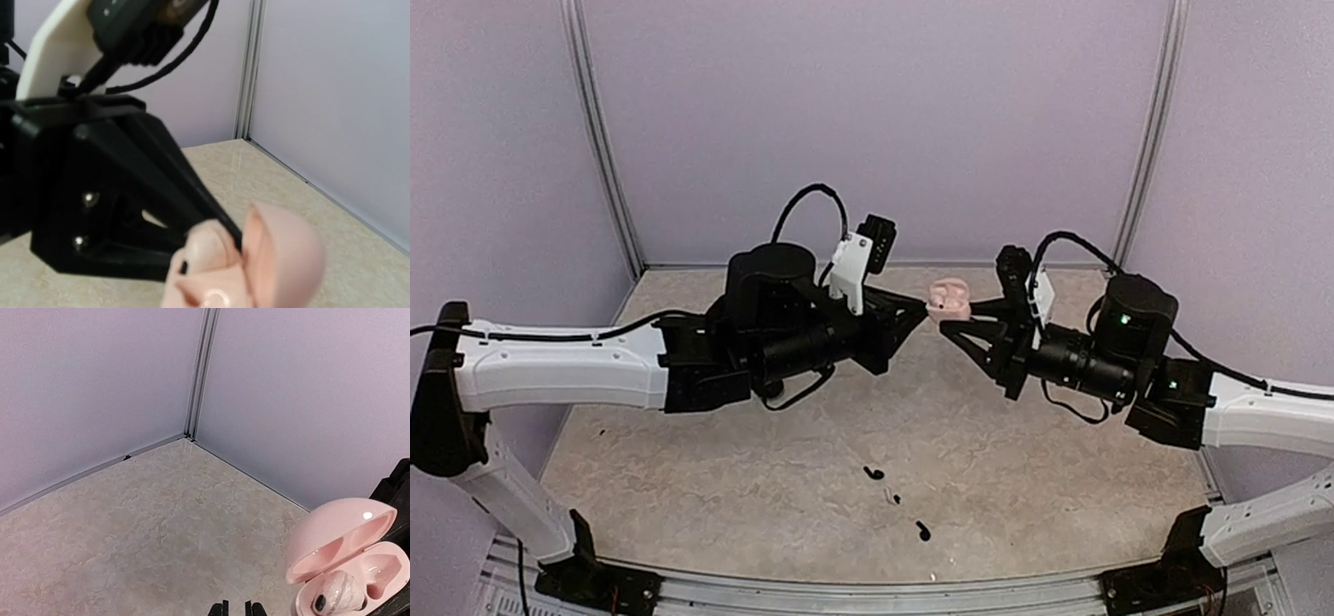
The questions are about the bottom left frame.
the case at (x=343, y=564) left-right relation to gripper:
Right
